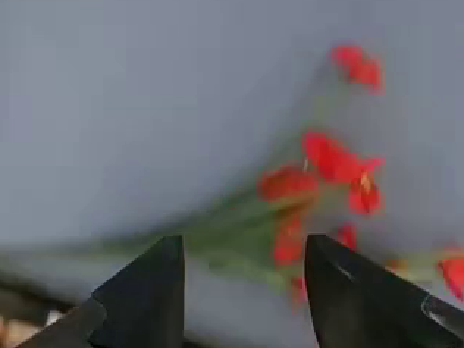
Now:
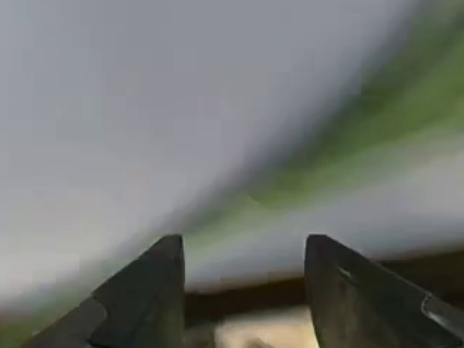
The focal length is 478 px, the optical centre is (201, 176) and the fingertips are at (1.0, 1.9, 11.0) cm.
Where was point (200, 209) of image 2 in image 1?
[77, 246]
